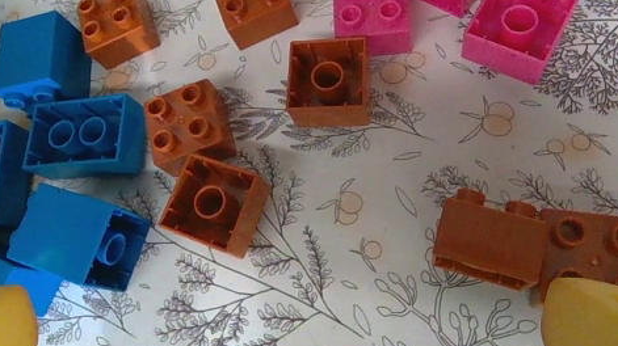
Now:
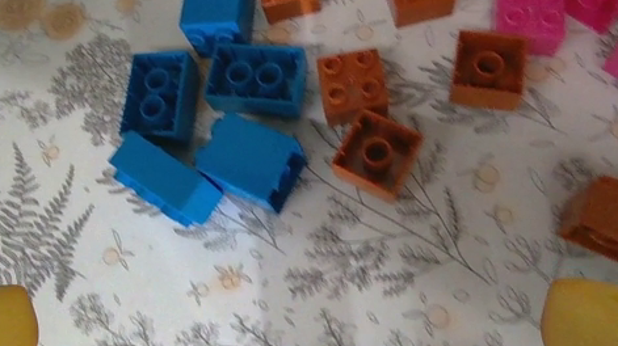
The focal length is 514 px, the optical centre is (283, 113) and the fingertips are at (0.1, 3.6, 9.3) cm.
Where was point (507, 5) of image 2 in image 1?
[342, 4]
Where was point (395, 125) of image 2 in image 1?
[228, 166]
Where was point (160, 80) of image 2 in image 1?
out of view
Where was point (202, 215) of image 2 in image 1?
[42, 305]
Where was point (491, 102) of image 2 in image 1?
[341, 119]
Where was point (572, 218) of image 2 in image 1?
[438, 244]
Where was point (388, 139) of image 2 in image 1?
[223, 184]
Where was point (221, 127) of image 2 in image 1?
[32, 204]
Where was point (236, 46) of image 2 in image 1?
[58, 103]
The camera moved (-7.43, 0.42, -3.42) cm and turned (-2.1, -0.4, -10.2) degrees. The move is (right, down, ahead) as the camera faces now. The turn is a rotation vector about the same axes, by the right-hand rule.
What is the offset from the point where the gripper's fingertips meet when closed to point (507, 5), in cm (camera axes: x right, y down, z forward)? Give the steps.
In image 1: (342, 4)
Lens distortion: small
Corrected for the turn = (342, 4) rotated by (2.1, 0.4, 10.2) degrees = (366, -3)
Disparity in x = 366 − 507 = -141 px
Pixels from centre = 366 − 283 = 83 px
Depth = (focal length × move right − pixels from centre × move ahead) ÷ disparity = (514 × (-7.43) − 83 × (-3.42)) ÷ (-141) = (-3819.02 − (-283.86)) ÷ (-141) = -3535.16 ÷ (-141) = 25.1 cm
Right of the camera = (x − centre x) × depth ÷ focal length = (507 − 283) × 25.1 ÷ 514 = 10.9 cm
Down from the camera = (y − centre y) × depth ÷ focal length = (5 − 113) × 25.1 ÷ 514 = -5.3 cm
Offset = (right, down, depth) − fingertips = (10.9, -5.3, 25.1) − (0.1, 3.6, 9.3) = (10.8, -8.9, 15.8) cm
Is that point where the fingertips would close? no
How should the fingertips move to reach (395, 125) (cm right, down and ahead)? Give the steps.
In image 1: (228, 166)
Lens distortion: small
Corrected for the turn = (228, 166) rotated by (2.1, 0.4, 10.2) degrees = (225, 137)
Disparity in x = 225 − 395 = -170 px
Pixels from centre = 225 − 283 = -58 px
Depth = (focal length × move right − pixels from centre × move ahead) ÷ disparity = (514 × (-7.43) − (-58) × (-3.42)) ÷ (-170) = (-3819.02 − 198.36) ÷ (-170) = -4017.38 ÷ (-170) = 23.6 cm
Right of the camera = (x − centre x) × depth ÷ focal length = (395 − 283) × 23.6 ÷ 514 = 5.1 cm
Down from the camera = (y − centre y) × depth ÷ focal length = (125 − 113) × 23.6 ÷ 514 = 0.6 cm
Offset = (right, down, depth) − fingertips = (5.1, 0.6, 23.6) − (0.1, 3.6, 9.3) = (5.0, -3.0, 14.3) cm
Is that point where the fingertips would close? no
